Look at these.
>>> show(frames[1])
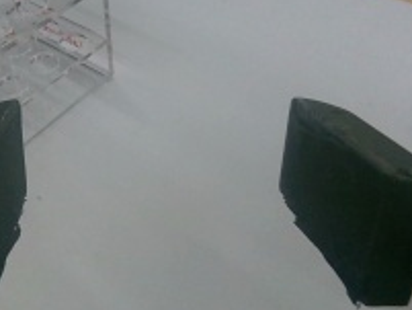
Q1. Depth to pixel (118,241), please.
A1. 8.3 inches.

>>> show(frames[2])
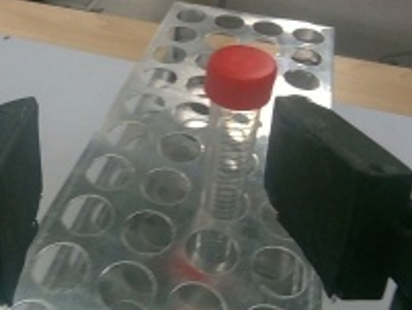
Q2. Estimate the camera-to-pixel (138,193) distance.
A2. 6.9 inches.

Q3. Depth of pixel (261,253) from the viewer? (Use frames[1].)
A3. 8.5 inches.

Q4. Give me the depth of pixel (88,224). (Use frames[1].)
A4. 8.4 inches.

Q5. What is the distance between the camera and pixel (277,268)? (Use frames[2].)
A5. 6.4 inches.

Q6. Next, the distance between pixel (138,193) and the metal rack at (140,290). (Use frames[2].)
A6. 1.6 inches.

